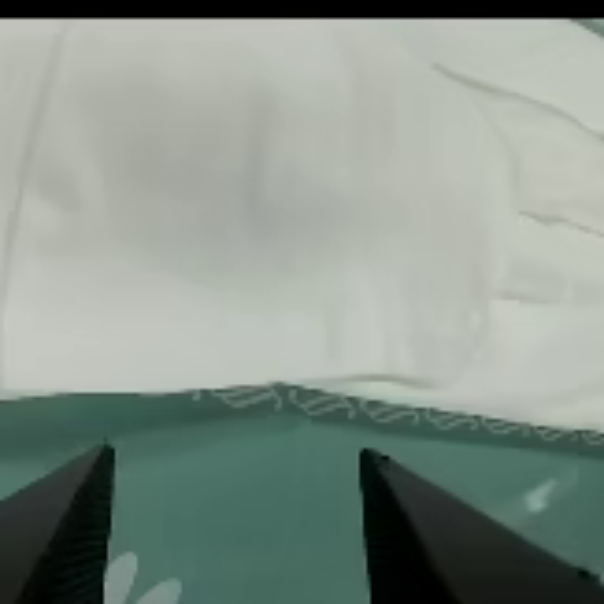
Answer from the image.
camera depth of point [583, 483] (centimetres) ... 44.2
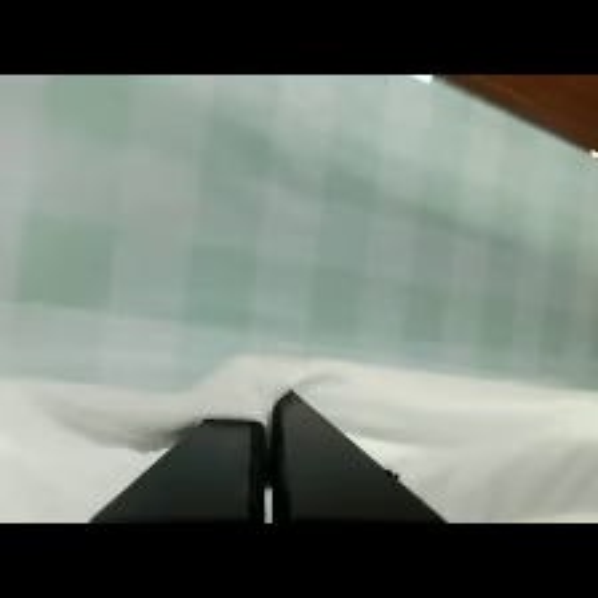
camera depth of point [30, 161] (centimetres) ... 25.1
